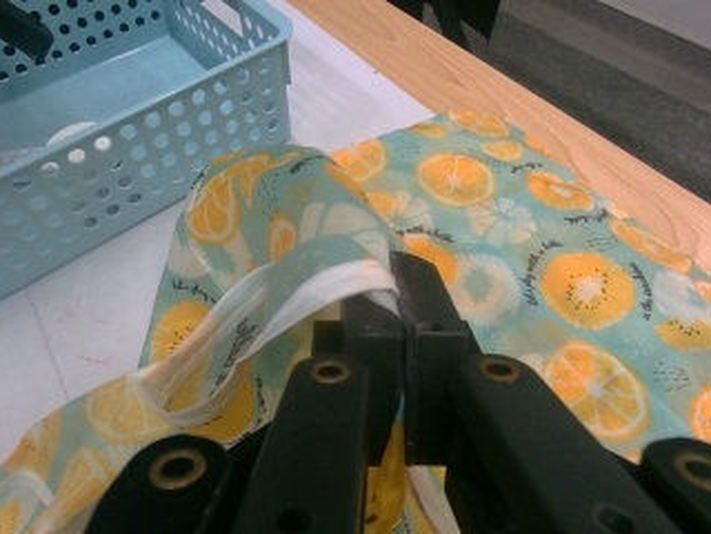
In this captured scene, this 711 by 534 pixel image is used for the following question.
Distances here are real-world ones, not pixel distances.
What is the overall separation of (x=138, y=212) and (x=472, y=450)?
289 mm

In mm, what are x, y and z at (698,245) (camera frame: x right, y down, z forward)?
(223, -14, 319)

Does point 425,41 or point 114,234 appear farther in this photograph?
point 425,41

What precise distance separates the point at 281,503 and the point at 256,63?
28.0 cm

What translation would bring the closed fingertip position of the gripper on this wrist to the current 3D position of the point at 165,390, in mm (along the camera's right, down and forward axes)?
(-79, 42, 73)

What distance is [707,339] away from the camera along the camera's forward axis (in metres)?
0.260

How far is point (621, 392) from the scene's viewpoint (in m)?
0.248

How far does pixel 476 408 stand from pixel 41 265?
30.0 cm

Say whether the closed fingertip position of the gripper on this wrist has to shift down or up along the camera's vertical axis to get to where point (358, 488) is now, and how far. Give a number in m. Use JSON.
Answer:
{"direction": "down", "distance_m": 0.017}

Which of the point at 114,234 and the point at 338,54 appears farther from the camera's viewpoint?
the point at 338,54

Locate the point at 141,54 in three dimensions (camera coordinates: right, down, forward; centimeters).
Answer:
(-18.9, -18.7, 41.7)

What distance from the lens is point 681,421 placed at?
0.786ft

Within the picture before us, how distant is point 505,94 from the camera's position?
40.7 cm

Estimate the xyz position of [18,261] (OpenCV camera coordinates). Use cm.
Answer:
(-19.5, -0.3, 27.2)

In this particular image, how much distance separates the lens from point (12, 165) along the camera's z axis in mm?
232

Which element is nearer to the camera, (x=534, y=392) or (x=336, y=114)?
(x=534, y=392)

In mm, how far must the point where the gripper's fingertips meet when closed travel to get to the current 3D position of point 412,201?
205

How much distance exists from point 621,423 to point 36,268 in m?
0.333

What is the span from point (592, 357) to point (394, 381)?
21.5 cm

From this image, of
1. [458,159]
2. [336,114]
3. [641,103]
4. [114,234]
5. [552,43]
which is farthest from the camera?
[552,43]

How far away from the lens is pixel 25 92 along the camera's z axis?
0.387 meters

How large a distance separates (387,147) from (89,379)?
0.231 metres

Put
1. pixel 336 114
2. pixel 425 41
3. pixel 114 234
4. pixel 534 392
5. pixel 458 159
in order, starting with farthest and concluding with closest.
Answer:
1. pixel 425 41
2. pixel 336 114
3. pixel 458 159
4. pixel 114 234
5. pixel 534 392

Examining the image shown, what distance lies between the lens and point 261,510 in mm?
47

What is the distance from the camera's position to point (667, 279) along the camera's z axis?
0.915ft

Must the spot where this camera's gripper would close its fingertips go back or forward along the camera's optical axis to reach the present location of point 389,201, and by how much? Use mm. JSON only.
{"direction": "forward", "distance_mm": 196}

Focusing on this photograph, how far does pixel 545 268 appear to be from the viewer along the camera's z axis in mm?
286
